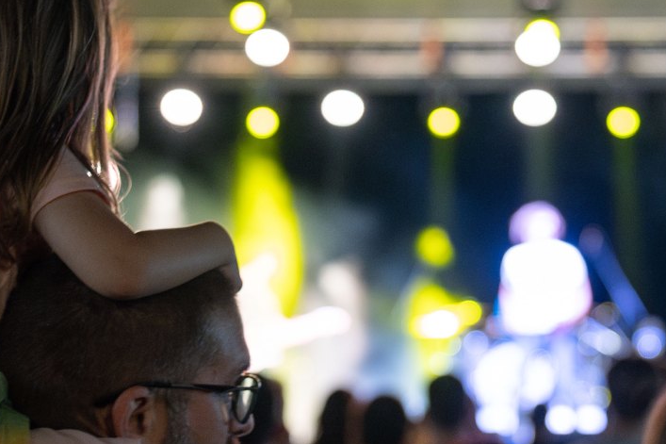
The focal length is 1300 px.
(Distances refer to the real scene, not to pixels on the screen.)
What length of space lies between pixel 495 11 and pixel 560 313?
8.25ft

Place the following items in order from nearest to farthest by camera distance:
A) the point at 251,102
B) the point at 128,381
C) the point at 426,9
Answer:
the point at 128,381
the point at 426,9
the point at 251,102

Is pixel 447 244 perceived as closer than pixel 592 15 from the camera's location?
No

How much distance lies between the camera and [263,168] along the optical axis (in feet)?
41.0

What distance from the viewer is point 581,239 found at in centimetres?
1231

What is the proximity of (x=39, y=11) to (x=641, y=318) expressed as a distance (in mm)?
11352

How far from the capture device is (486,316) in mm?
12185

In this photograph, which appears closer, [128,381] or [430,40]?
[128,381]

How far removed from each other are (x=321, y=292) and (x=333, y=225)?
2.15 ft

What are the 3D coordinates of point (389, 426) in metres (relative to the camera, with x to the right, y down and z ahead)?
(0.20, 0.73, 4.67)

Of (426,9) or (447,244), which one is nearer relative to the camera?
(426,9)

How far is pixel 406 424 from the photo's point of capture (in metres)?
4.77

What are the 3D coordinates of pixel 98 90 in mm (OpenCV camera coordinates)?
(-269, -152, 1516)

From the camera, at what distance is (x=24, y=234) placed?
143 centimetres

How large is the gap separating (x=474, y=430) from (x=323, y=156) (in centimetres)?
790

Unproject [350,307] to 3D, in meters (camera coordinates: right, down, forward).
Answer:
(0.17, 0.82, 12.48)

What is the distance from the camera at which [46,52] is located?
1.46 meters

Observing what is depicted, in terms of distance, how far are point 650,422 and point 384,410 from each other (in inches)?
97.3

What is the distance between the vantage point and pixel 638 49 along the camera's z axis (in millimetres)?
10502

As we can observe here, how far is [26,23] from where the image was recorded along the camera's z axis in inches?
57.4

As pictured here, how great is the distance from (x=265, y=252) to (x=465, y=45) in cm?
284

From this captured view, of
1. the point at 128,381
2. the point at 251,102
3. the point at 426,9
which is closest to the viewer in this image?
the point at 128,381

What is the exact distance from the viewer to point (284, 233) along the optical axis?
1240cm
